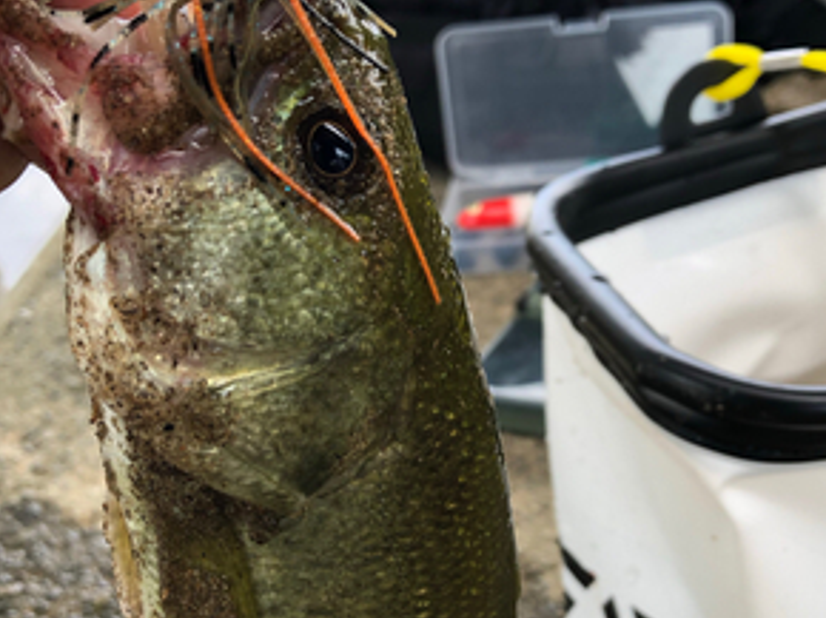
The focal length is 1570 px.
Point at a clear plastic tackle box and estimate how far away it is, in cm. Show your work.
Pixel: (556, 103)
Edges: (442, 206), (713, 1)
Span in the image = sqrt((713 - 442)**2 + (206 - 1)**2) = 340 px
Physical span ~ 17.3 cm
Distance = focal length * physical span / span in the image = 1570 * 17.3 / 340 = 79.9 cm
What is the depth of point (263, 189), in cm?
31.0
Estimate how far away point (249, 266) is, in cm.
31.1
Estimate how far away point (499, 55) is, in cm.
79.6
